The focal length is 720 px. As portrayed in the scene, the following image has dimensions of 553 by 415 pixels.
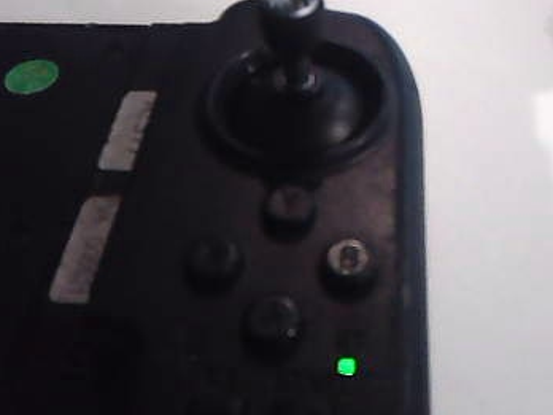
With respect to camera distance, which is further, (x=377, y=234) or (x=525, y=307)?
(x=525, y=307)

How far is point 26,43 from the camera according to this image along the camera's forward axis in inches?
5.79

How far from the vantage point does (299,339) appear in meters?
0.091

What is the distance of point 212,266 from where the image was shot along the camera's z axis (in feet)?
0.317

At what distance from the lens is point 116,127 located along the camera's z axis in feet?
0.428

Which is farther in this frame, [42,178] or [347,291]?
[42,178]

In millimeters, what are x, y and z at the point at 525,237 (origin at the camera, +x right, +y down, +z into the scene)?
(50, 6, 144)

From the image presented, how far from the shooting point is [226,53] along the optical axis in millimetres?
122

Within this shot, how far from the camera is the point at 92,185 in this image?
12.3cm

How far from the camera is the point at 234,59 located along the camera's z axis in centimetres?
12.0

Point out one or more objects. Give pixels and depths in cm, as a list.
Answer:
- green light [344, 368]: 8.8 cm

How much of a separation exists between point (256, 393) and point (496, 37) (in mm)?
118

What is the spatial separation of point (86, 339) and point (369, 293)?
40 mm

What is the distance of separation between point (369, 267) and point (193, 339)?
24 mm

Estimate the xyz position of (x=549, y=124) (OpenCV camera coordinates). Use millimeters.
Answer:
(61, -18, 156)

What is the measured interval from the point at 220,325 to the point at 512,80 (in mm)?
103

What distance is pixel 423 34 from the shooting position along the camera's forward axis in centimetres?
17.3

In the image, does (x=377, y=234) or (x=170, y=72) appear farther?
(x=170, y=72)
